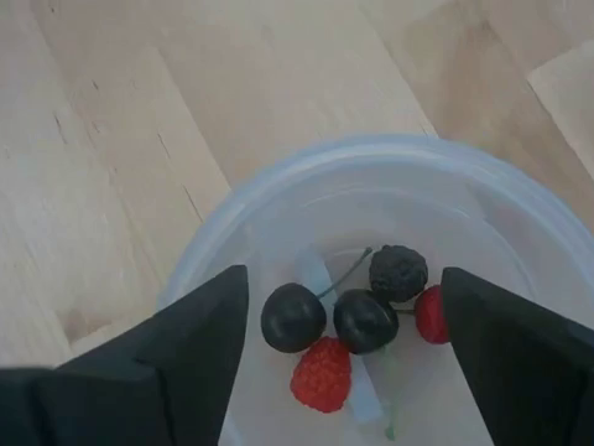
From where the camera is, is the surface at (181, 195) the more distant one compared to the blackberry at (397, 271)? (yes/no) yes
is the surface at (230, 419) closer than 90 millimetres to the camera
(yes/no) no
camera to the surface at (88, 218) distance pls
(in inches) I'd estimate 7.3 inches.
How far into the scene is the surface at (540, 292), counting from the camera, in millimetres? About 161 millimetres.
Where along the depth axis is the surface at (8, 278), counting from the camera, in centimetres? It's 18.6 centimetres away.
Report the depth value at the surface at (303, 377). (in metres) Around 0.148 metres.
